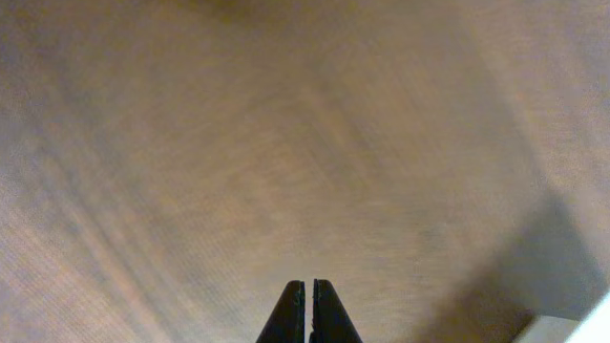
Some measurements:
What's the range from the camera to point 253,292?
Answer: 19.4 centimeters or so.
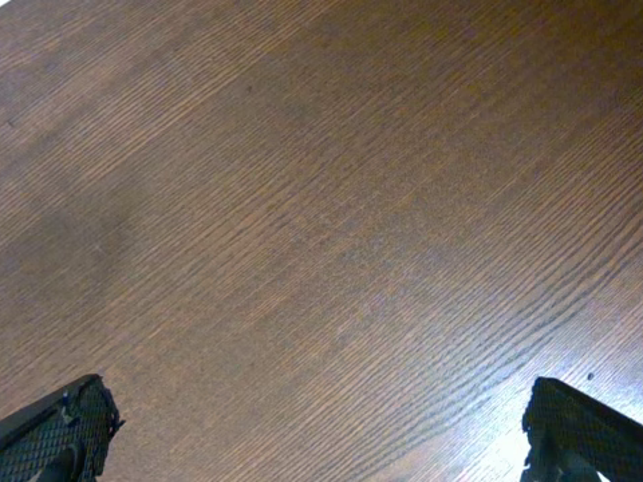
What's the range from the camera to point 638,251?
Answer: 28.8 centimeters or so.
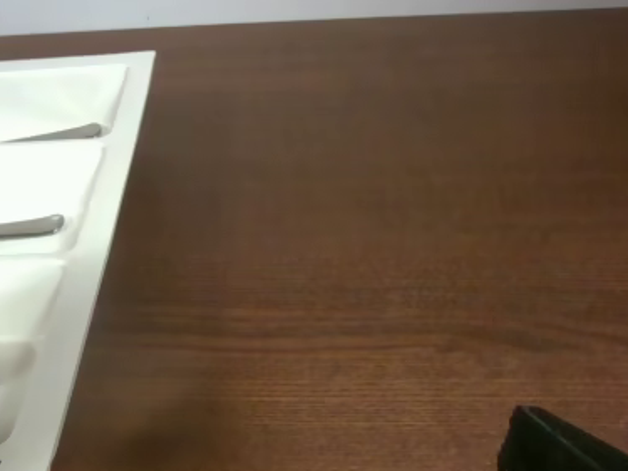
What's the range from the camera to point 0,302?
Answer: 27.2 centimeters or so.
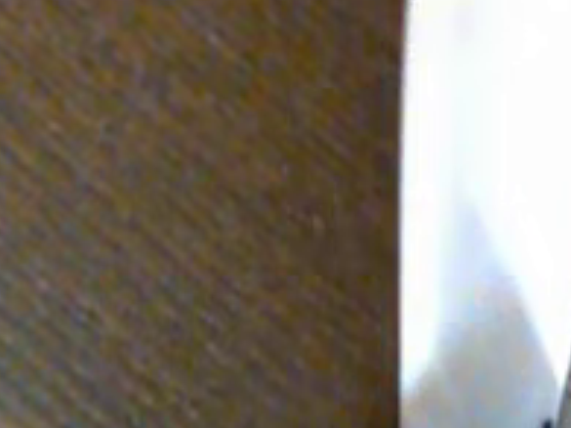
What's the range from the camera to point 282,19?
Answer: 9.3 centimeters or so.
